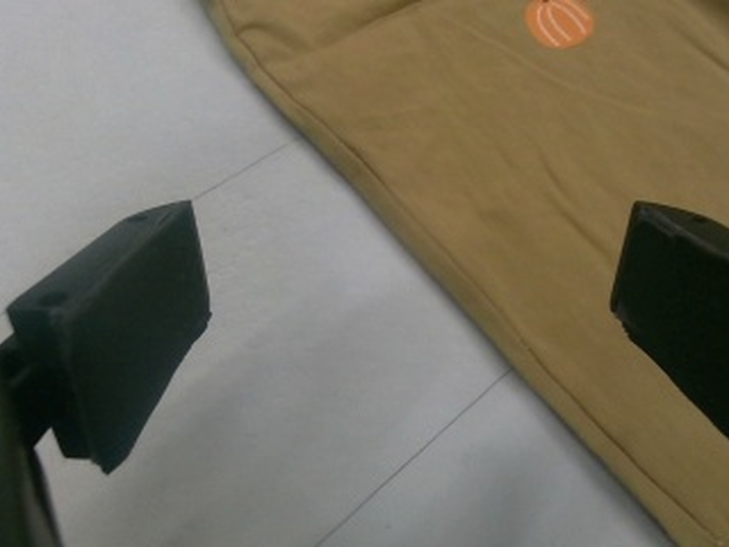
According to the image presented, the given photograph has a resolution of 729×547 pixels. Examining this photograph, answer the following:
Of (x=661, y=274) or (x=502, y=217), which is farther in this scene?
(x=502, y=217)

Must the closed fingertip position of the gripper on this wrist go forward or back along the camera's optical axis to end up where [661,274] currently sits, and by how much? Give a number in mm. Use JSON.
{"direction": "back", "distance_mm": 26}

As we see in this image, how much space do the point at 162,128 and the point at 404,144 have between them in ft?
0.25

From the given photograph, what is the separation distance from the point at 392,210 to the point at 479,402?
0.194ft

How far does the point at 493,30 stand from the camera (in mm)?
176

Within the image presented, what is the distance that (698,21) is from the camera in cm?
18.3

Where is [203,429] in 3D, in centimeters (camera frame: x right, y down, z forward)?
(-3.9, 3.8, 11.9)

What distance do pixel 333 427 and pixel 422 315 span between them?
0.04 meters

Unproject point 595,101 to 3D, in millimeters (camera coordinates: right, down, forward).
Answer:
(79, -59, 167)

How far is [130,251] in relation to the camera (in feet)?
0.24

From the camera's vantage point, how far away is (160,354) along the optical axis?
8.3cm

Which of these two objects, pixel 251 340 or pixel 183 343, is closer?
pixel 183 343

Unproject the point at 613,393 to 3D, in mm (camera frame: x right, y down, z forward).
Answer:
(65, 31, 127)

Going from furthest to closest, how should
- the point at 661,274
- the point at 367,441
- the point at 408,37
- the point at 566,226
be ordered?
1. the point at 408,37
2. the point at 566,226
3. the point at 367,441
4. the point at 661,274

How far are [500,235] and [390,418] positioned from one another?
6.1cm

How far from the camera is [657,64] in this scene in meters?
0.17

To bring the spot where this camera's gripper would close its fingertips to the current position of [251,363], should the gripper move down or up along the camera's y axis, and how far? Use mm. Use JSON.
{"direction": "down", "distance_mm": 27}

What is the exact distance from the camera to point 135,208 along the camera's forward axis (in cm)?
14.2

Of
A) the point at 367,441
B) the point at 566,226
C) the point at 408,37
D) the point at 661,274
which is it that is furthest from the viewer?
the point at 408,37

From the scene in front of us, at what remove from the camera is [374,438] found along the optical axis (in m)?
0.12

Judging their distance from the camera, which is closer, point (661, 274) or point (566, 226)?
point (661, 274)

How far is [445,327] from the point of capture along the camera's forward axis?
0.437 feet

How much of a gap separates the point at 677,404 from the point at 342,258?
0.319 ft

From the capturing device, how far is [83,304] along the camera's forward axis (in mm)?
64

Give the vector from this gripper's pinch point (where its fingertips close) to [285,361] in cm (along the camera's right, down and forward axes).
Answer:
(-2.7, 2.7, 2.0)

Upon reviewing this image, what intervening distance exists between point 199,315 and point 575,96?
5.63 inches

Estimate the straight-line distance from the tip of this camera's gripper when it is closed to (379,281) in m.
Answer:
0.03
